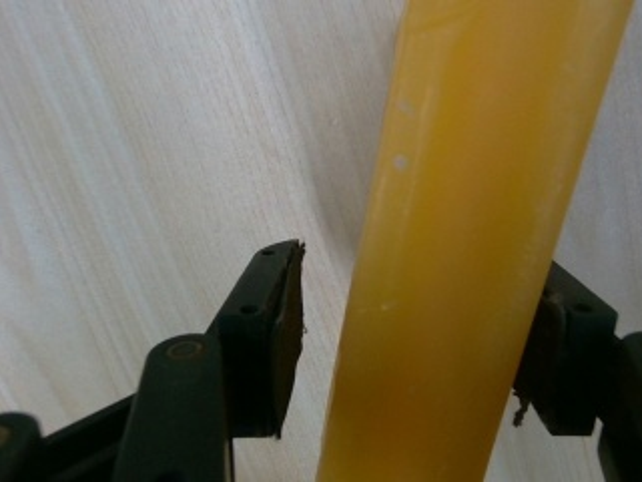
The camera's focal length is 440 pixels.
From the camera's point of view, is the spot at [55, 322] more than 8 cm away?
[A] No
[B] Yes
B
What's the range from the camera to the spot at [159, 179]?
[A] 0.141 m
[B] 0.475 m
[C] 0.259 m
A
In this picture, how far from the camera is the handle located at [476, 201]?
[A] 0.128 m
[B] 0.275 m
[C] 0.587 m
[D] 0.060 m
D
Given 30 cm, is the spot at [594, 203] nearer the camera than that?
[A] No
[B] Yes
B
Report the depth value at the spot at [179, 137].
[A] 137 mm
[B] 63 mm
A
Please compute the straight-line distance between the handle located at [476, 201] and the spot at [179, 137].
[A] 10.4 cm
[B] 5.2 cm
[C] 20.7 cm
A
